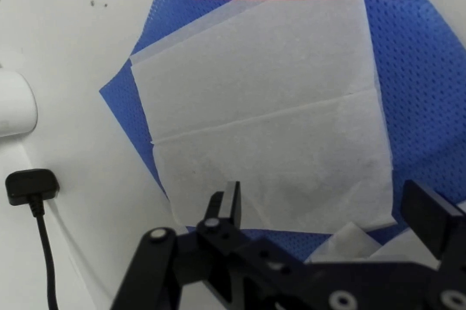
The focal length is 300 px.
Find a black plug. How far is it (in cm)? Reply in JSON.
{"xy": [31, 184], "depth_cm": 36.3}
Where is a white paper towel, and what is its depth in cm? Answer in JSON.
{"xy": [258, 91], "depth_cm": 19.6}
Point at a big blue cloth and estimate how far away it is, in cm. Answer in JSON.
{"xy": [464, 150], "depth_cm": 15.4}
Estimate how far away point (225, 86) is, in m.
0.21
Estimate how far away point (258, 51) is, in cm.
18.6
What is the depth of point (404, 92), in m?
0.16
